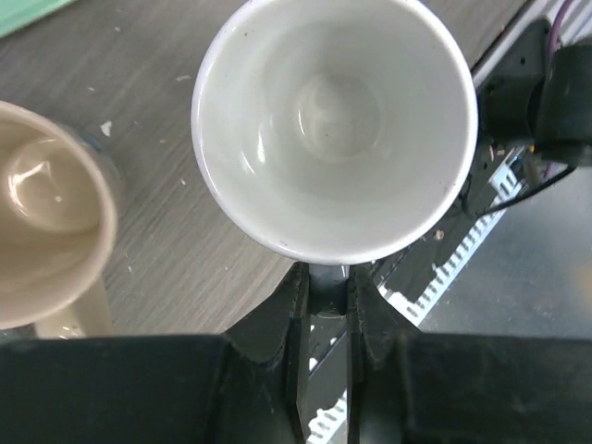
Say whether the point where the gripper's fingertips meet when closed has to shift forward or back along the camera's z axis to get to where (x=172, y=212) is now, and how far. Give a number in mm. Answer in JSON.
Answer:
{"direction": "forward", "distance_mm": 170}

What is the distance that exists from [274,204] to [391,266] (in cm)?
28.4

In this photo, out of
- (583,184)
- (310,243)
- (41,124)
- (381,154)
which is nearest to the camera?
(310,243)

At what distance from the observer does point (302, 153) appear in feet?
0.469

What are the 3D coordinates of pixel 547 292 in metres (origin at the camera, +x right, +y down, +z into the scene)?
(0.303, 0.085, 0.452)

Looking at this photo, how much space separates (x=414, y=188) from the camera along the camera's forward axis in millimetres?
111

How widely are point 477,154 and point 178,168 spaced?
0.898ft

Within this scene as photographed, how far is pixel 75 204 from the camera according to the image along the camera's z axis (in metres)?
0.300

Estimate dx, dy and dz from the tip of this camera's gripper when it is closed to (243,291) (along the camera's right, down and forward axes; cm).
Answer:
(-5.5, 4.1, 19.9)

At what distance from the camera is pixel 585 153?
264 millimetres

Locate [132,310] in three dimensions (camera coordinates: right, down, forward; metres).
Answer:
(-0.127, 0.069, 0.324)

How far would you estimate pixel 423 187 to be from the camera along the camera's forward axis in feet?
0.356

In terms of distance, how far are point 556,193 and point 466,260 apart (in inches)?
5.52

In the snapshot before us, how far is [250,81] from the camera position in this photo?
11.6 cm

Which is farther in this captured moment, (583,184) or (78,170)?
(583,184)

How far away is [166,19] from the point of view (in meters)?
0.293

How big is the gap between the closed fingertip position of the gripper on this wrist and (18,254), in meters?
0.192

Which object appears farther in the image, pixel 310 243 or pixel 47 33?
pixel 47 33

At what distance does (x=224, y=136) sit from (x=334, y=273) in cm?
5.2

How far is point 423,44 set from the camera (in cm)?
9.7

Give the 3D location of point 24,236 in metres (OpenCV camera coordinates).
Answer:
(-0.176, 0.009, 0.275)

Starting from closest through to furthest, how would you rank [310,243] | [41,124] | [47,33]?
[310,243] < [41,124] < [47,33]

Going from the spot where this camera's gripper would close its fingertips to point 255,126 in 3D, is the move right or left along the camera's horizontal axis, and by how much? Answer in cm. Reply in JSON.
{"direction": "left", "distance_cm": 2.4}

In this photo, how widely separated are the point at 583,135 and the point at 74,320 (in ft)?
1.055

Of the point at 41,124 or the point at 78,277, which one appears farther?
the point at 78,277

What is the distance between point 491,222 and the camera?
16.04 inches

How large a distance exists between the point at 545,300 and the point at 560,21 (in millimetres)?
308
